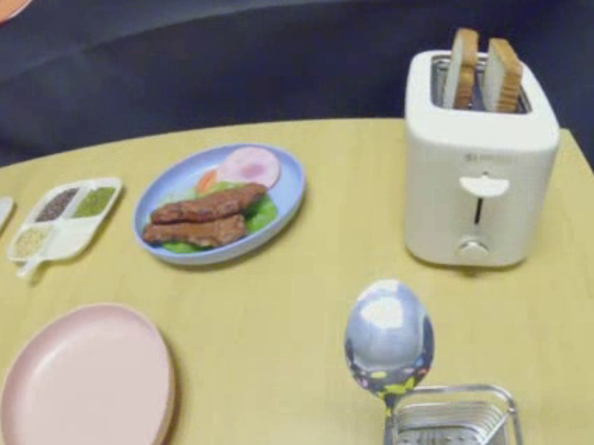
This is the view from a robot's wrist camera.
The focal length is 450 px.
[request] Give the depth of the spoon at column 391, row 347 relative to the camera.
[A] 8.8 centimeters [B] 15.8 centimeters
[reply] [B]
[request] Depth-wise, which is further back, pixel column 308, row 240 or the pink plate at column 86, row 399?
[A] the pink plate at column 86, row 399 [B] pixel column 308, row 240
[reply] [B]
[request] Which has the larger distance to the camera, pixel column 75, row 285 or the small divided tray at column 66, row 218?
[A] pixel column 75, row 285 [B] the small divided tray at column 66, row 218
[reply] [B]
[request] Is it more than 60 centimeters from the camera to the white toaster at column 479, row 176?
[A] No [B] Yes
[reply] [A]
